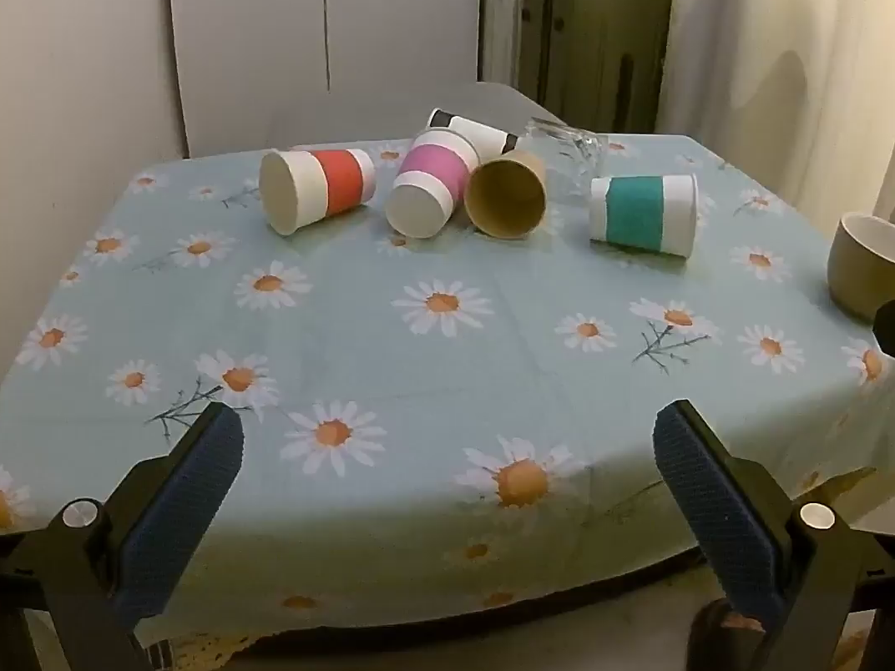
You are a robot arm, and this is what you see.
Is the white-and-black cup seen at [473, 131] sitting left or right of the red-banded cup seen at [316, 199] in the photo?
right
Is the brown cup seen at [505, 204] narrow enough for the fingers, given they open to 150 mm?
Yes.
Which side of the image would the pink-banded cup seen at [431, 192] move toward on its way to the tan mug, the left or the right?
right
